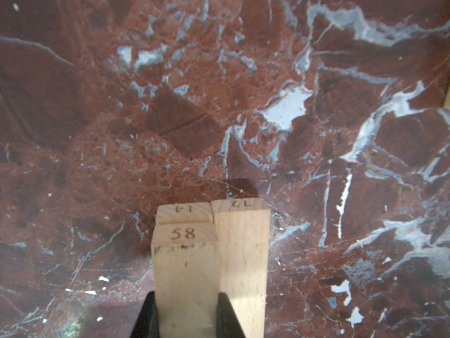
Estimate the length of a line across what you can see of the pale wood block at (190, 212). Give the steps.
True size ~ 2.5 cm
Edge pixels: (156, 214), (211, 212)
Size in the image = sqrt((211 - 156)**2 + (214 - 212)**2) = 55 px
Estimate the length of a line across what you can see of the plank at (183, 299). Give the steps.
True size ~ 2.4 cm
Edge pixels: (155, 300), (216, 298)
Size in the image = sqrt((216 - 155)**2 + (300 - 298)**2) = 61 px
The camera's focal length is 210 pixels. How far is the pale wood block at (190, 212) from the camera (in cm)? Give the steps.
Distance = focal length * true size / size in the image = 210 * 2.5 / 55 = 9.5 cm
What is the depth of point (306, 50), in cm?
8.7
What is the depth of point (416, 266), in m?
0.118
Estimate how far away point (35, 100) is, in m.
0.089
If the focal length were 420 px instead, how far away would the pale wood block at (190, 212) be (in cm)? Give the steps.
Distance = focal length * true size / size in the image = 420 * 2.5 / 55 = 19.1 cm
